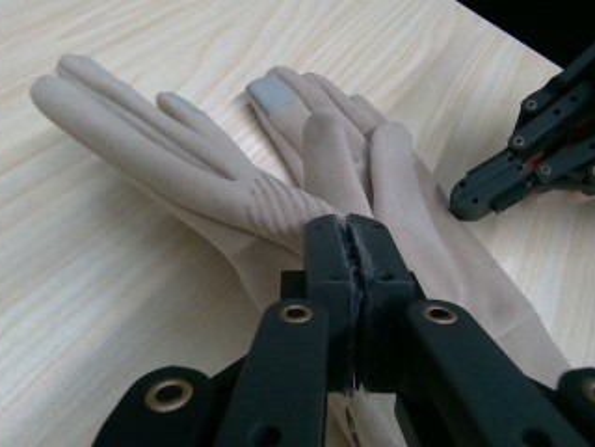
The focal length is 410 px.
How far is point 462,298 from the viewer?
197mm

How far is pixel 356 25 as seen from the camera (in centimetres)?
32.1

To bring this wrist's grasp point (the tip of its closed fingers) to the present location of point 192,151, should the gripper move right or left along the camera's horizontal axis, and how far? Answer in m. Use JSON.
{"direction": "left", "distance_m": 0.050}

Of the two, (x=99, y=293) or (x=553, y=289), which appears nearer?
(x=99, y=293)

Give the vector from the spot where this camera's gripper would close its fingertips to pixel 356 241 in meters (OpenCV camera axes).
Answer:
(0.002, -0.003, -0.018)

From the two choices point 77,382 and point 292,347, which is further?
point 77,382

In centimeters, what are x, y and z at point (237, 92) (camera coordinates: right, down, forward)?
(-3.6, -7.9, 24.4)

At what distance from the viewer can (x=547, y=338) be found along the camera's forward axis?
20.5 cm

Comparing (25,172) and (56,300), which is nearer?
(56,300)

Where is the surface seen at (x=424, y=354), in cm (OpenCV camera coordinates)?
(2.0, 2.1, 6.3)

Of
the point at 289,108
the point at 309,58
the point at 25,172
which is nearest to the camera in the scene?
the point at 25,172

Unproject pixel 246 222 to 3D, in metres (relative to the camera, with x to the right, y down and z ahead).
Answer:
(-0.017, 0.000, 0.134)

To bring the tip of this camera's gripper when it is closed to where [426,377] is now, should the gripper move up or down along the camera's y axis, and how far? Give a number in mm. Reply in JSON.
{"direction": "down", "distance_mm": 17}

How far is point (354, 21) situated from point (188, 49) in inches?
5.73

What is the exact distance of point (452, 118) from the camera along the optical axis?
0.964 ft

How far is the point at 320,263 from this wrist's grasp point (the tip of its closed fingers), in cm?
2.7

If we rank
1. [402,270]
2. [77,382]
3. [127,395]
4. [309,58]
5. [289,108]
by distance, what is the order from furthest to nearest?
[309,58] → [289,108] → [77,382] → [402,270] → [127,395]

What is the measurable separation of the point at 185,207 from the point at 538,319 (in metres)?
0.19

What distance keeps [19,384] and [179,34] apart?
209 millimetres

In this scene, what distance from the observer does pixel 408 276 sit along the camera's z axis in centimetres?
8.1

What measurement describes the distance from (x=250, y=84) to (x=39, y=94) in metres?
0.13

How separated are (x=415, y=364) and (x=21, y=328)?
150mm

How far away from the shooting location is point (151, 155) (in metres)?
0.13

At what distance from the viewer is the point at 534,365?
0.19 metres

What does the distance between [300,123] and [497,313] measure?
145mm

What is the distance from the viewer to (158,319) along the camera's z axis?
0.17 meters

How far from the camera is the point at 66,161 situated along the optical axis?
0.19 metres
